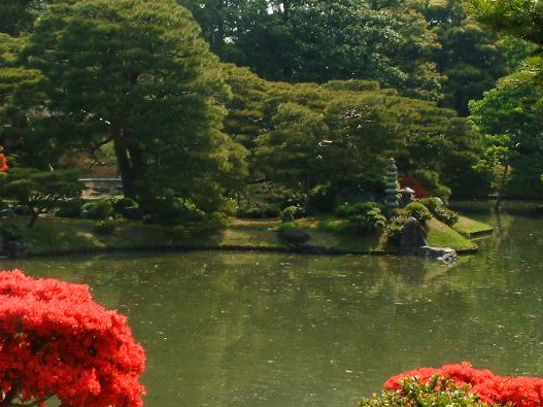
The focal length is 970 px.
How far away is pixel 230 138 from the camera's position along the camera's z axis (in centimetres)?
2564

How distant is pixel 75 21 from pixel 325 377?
48.3 feet

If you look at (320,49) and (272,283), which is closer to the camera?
(272,283)

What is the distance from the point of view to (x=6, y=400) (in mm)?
5366

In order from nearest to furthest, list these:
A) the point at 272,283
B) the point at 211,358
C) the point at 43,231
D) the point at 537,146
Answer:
1. the point at 211,358
2. the point at 272,283
3. the point at 43,231
4. the point at 537,146

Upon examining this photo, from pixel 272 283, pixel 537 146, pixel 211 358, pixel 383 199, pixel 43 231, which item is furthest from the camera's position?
pixel 537 146

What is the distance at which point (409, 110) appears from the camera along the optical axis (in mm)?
27390

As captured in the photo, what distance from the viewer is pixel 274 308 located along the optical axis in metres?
15.9

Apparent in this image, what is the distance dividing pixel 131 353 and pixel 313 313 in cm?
991

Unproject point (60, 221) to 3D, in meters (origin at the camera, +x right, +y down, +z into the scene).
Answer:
(-5.13, 0.43, 23.31)

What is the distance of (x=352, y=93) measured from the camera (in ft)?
89.5

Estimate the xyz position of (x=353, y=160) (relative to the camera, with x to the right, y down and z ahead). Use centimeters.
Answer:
(219, -116, 2572)

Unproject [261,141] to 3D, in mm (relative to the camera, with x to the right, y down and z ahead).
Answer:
(-286, -1709, 26597)

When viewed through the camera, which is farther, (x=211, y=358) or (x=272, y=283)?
(x=272, y=283)

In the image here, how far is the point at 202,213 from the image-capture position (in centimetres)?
2384

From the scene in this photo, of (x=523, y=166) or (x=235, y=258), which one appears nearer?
(x=235, y=258)

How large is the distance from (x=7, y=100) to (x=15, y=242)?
4.12 m

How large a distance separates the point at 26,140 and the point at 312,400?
16415 millimetres

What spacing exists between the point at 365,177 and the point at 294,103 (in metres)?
3.18

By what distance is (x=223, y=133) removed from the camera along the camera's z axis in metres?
25.8

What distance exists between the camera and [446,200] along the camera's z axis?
100 feet

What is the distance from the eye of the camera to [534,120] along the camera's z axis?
107 feet

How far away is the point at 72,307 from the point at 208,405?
4918 mm
